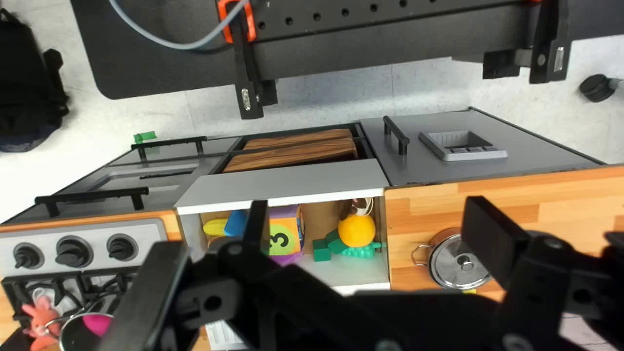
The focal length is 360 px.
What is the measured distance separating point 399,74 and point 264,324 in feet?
3.232

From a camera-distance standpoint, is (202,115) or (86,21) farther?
(202,115)

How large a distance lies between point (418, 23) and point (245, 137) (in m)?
0.782

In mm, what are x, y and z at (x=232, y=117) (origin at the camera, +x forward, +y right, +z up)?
(1083, -237, 178)

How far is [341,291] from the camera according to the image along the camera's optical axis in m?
0.590

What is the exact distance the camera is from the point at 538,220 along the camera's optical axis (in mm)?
521

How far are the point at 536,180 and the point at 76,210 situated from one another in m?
0.756

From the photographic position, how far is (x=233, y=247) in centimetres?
11.1

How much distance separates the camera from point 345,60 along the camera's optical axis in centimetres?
34.4

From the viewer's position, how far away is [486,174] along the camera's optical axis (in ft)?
1.725

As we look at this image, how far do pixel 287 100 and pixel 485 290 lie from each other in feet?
2.346

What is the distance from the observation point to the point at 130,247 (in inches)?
22.45

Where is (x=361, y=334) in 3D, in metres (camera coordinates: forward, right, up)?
(0.070, 0.010, -0.031)

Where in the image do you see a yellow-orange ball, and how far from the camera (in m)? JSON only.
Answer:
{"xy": [357, 230], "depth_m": 0.608}

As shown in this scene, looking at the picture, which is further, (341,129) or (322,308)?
(341,129)

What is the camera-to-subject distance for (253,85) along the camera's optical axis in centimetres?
32.5

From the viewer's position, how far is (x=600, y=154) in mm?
1006

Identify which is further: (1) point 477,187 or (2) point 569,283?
(1) point 477,187
